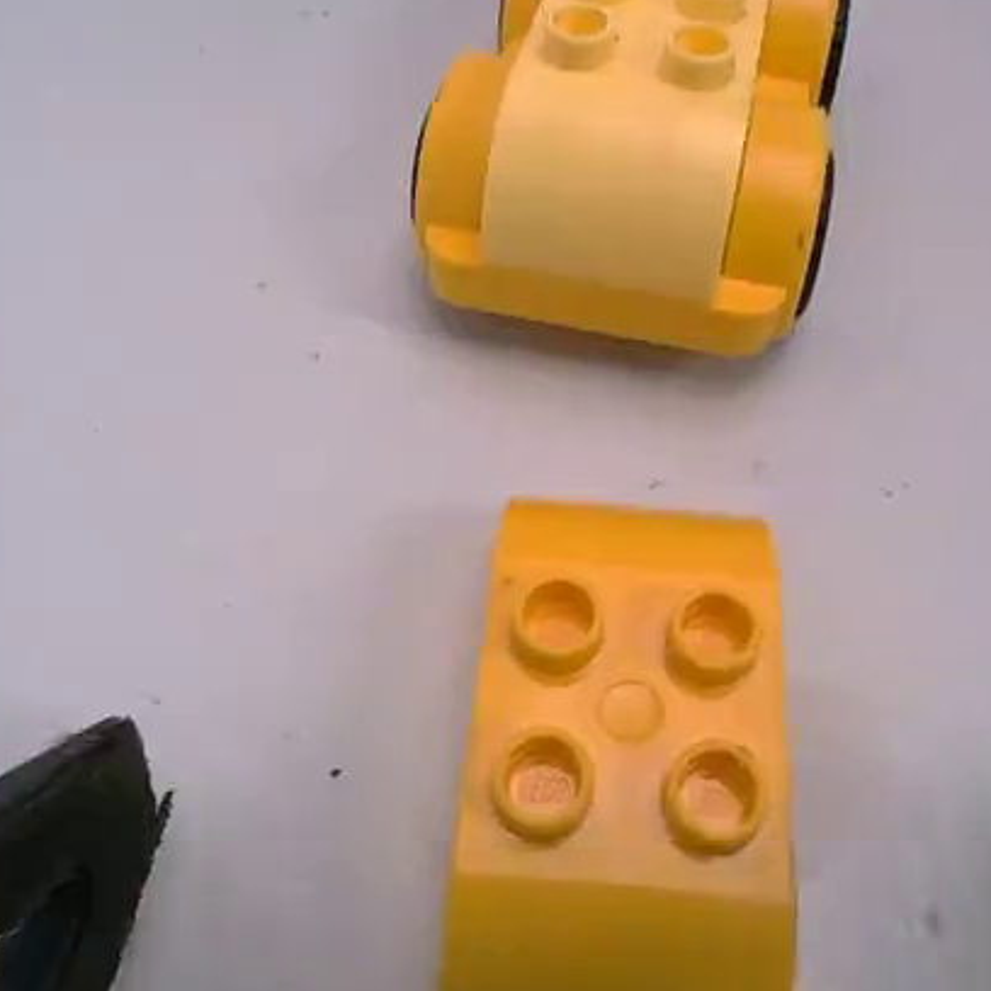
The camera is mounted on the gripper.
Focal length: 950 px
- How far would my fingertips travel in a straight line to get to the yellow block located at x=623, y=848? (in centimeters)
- 1cm
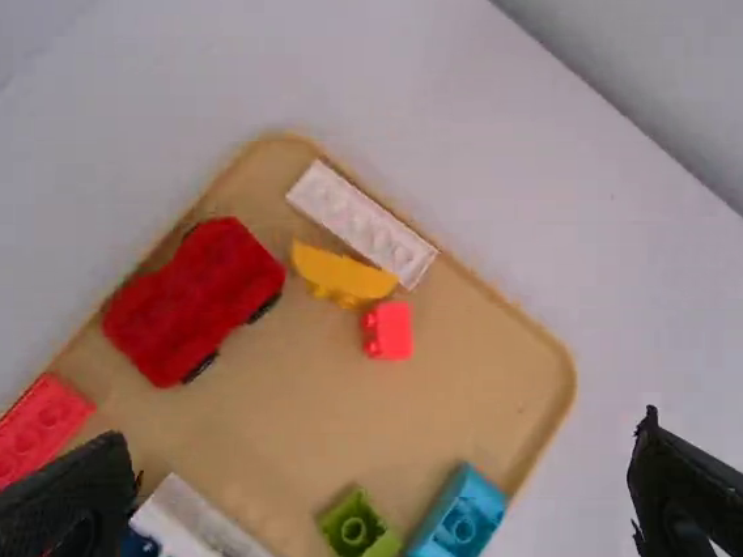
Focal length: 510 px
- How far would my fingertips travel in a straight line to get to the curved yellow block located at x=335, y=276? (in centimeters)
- 20cm
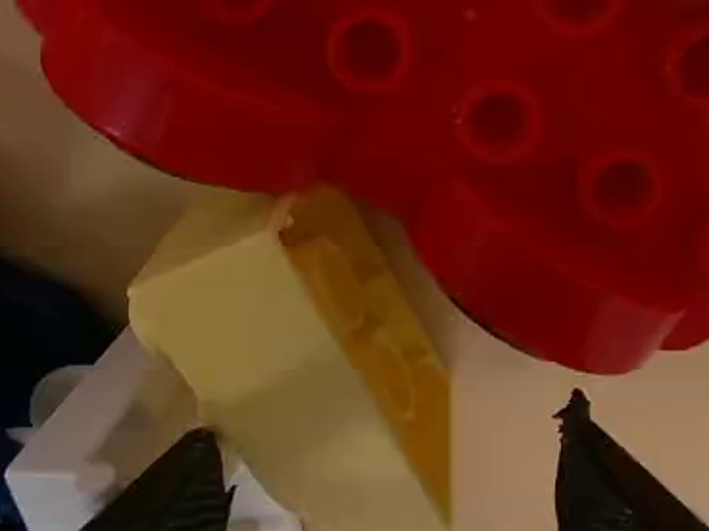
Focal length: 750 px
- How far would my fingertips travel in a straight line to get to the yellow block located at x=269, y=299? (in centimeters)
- 3cm
